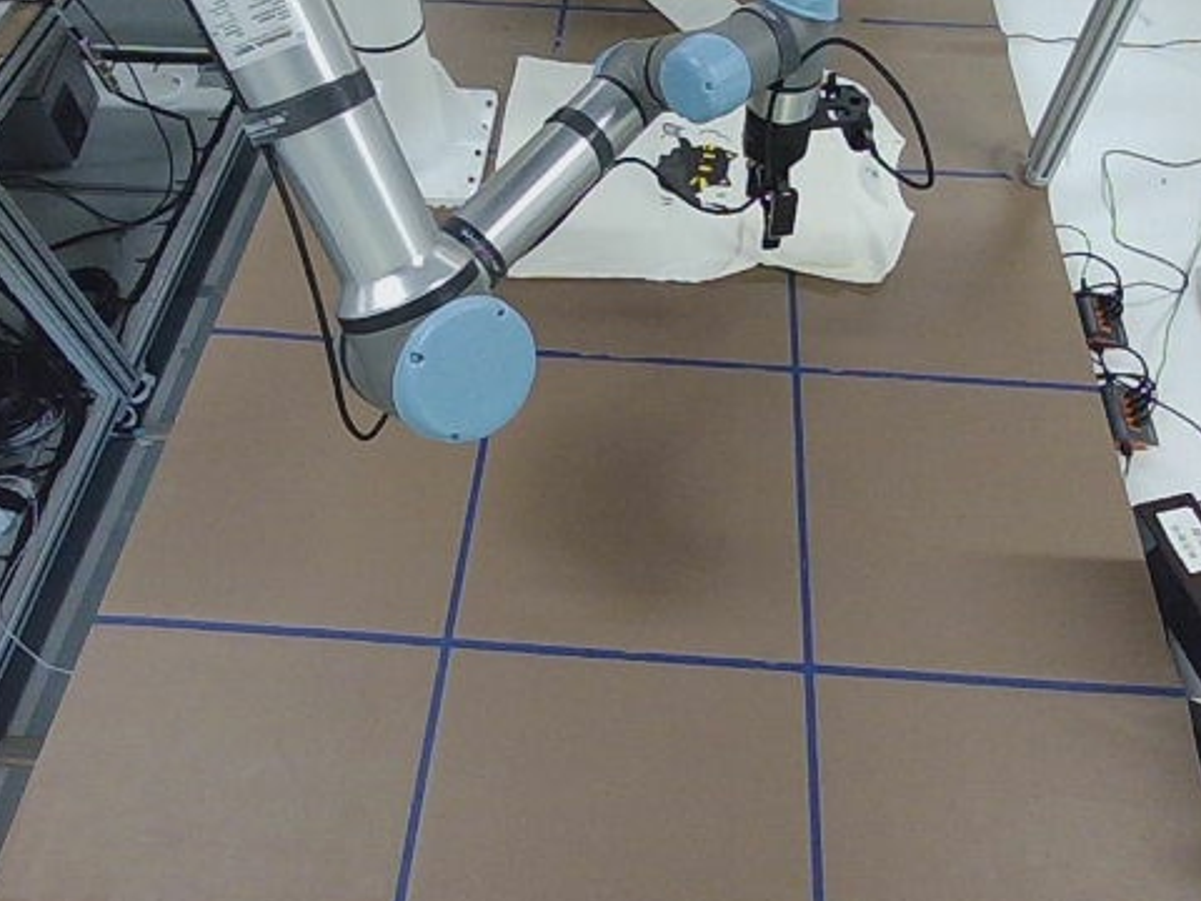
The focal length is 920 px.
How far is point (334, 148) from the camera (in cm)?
64.0
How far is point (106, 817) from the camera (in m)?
0.920
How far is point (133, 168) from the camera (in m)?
2.491
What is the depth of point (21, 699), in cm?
181.0
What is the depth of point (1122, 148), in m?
1.644
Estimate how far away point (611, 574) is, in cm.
106.5
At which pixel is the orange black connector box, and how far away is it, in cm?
(1104, 321), 137.7 cm
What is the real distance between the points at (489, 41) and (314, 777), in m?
1.234
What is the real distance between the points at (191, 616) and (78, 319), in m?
1.186
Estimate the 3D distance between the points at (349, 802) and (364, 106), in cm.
68.1
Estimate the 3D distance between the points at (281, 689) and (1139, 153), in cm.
160.6
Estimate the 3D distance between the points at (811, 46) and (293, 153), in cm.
50.0
